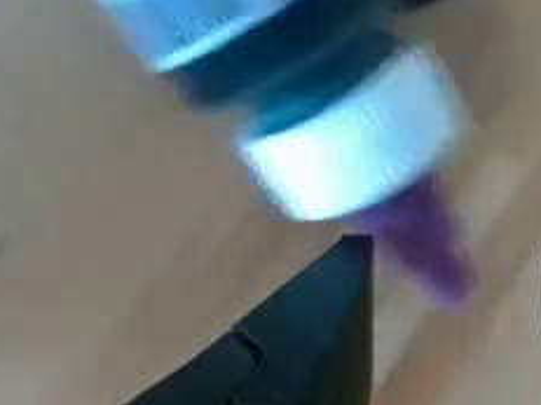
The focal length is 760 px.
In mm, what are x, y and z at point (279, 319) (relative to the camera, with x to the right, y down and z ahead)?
(1, 12, 79)

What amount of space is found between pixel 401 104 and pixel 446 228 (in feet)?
0.09

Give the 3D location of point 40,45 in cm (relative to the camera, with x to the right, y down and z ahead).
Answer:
(-3.2, -2.3, 11.3)

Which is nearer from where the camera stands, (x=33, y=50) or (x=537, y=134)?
(x=33, y=50)

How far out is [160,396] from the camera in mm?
65

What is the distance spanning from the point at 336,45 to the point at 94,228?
0.05 meters

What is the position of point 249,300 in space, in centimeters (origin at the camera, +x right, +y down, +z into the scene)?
(-0.3, 1.6, 12.8)

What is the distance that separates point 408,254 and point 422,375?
0.113ft

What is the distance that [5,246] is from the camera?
0.387 feet

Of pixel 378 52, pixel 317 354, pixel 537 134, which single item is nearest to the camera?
pixel 317 354

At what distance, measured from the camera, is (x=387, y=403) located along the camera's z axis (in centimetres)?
13.7

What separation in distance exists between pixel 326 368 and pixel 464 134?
72 mm

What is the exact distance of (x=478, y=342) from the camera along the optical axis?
0.457ft

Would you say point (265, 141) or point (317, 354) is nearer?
point (317, 354)

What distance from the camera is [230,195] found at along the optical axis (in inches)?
4.86

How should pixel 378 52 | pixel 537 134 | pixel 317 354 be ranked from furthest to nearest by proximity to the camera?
pixel 537 134 > pixel 378 52 > pixel 317 354

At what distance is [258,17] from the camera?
0.284ft

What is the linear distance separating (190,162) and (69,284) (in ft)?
0.08

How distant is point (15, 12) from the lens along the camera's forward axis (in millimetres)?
112

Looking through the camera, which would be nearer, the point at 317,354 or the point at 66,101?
the point at 317,354

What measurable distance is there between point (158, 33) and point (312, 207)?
31 millimetres

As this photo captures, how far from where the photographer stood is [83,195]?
119mm

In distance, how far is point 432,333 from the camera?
13.7 cm
